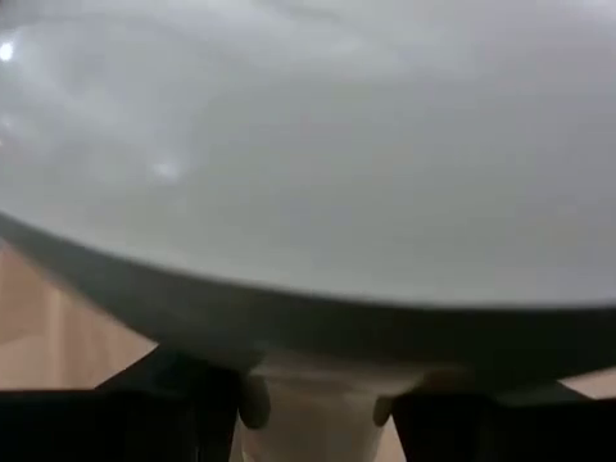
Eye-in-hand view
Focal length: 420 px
[INFO] point <55, 311>/point <59, 363> closer to camera: Point <59, 363>
[INFO] point <32, 290> camera range: 37cm
[INFO] range point <135, 367> to point <94, 379>: 27cm
[INFO] distance from camera to point <135, 367>: 6cm
